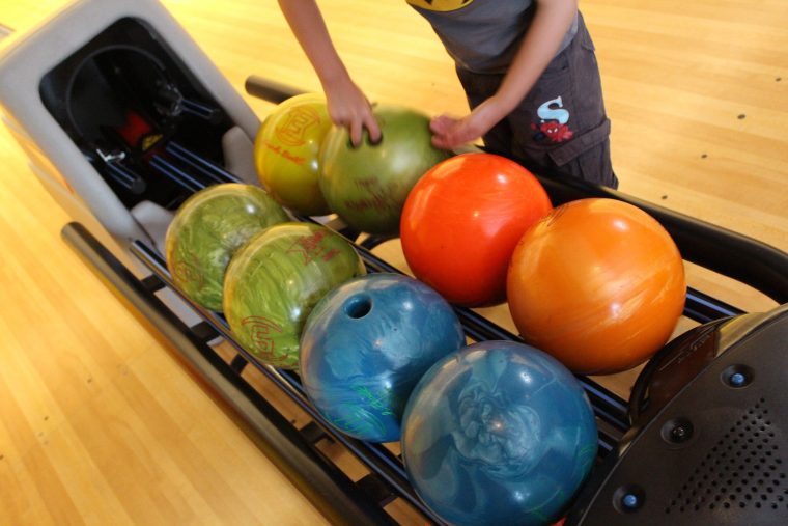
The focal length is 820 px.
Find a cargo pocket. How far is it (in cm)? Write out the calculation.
Position in the image: (587, 157)
Edge pixels: (550, 153), (610, 160)
Span in pixels = √((610 − 550)² + (160 − 153)²) = 60 px
Real span ≈ 10.7 cm
Distance = focal length × real span / span in pixels = 820 × 10.7 / 60 = 146.2 cm
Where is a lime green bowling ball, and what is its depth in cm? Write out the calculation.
Position in the image: (284, 286)
Edge pixels: (242, 344), (327, 228)
Span in pixels = √((327 − 242)² + (344 − 228)²) = 144 px
Real span ≈ 20.9 cm
Distance = focal length × real span / span in pixels = 820 × 20.9 / 144 = 119.0 cm
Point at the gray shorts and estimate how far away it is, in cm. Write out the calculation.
Position in the image: (555, 116)
Edge pixels: (457, 68), (617, 181)
Span in pixels = √((617 − 457)² + (181 − 68)²) = 196 px
Real span ≈ 34.0 cm
Distance = focal length × real span / span in pixels = 820 × 34.0 / 196 = 142.2 cm
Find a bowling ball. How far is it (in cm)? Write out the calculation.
Position in the image: (596, 285)
Edge pixels: (509, 277), (685, 294)
Span in pixels = √((685 − 509)² + (294 − 277)²) = 177 px
Real span ≈ 22.1 cm
Distance = focal length × real span / span in pixels = 820 × 22.1 / 177 = 102.4 cm
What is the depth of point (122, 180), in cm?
175.0
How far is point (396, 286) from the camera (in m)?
1.096
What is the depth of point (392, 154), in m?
1.289
